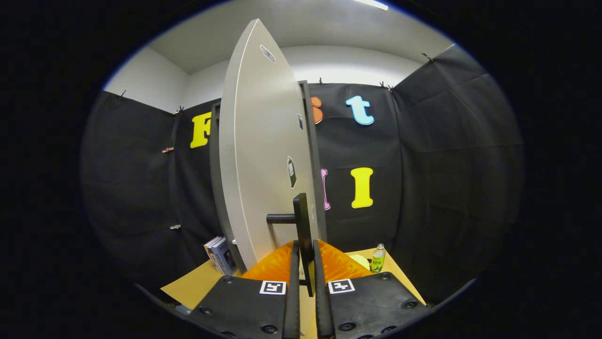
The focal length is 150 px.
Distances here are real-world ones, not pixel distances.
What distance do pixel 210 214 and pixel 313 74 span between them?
1.49 meters

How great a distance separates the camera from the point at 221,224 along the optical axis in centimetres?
45.8

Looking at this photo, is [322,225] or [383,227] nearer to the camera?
[322,225]

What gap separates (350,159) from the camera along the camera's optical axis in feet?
3.19

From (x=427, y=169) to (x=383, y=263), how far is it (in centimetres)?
70.3

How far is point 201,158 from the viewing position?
3.051 feet

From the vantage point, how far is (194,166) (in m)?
0.93

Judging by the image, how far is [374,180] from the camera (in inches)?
38.02

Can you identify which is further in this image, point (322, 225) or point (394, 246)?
point (394, 246)

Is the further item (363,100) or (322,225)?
(363,100)

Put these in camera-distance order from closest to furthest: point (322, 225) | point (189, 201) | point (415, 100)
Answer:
point (322, 225) < point (415, 100) < point (189, 201)

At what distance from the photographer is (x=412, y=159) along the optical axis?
893 mm

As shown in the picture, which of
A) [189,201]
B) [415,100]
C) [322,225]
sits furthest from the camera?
[189,201]

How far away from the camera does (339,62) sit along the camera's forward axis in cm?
102.0

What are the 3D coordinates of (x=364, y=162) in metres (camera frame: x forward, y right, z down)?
(0.971, 0.401, -0.099)

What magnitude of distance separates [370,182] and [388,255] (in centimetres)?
55.4

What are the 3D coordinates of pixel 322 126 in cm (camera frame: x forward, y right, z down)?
(97.5, 11.9, -37.1)

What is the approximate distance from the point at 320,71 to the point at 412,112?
2.761 feet

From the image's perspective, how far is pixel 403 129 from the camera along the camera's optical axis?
37.27 inches

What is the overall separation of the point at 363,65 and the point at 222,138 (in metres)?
1.61

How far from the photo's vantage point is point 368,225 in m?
0.96

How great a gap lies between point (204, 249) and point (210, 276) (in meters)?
0.43

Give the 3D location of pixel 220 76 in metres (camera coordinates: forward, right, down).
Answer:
(1.014, -0.808, -1.102)
